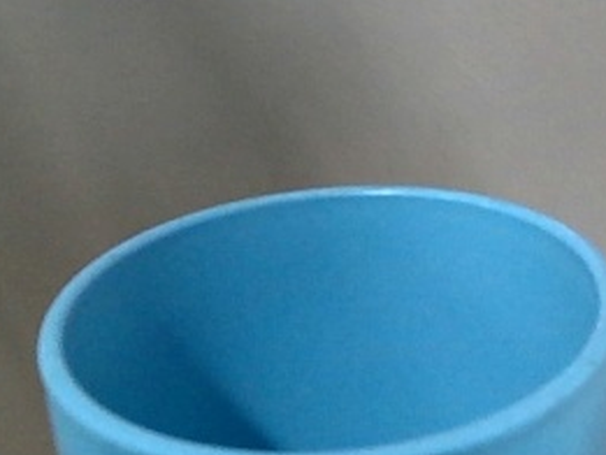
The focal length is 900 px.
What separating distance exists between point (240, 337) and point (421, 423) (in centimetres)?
3.7

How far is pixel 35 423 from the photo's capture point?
1.109 ft

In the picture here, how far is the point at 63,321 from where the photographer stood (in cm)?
13.0

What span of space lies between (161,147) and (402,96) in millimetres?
87

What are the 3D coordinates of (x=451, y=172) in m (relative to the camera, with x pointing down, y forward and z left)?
(-0.018, 0.296, -0.049)

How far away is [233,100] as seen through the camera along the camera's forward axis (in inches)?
12.38

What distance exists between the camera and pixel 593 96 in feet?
0.93

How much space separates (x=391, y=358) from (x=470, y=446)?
66 mm

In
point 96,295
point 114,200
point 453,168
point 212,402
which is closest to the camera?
point 96,295

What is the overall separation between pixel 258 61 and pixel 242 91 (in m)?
0.01

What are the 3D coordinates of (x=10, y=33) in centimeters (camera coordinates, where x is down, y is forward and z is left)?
(-7.1, 33.6, 10.5)

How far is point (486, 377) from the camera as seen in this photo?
15.7 centimetres

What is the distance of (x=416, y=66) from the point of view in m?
0.30

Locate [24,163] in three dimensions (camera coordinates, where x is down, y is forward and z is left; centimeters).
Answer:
(-2.4, 33.6, 9.9)

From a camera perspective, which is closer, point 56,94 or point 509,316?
point 509,316

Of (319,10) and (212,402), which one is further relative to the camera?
(319,10)

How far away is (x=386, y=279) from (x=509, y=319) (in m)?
0.02

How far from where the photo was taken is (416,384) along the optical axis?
166 millimetres

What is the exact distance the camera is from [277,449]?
0.17 metres

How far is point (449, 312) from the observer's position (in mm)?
158

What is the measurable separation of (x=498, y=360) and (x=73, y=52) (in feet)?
0.74

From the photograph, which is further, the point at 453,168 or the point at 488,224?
the point at 453,168

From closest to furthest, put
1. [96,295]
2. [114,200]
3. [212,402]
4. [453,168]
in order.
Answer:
[96,295]
[212,402]
[453,168]
[114,200]
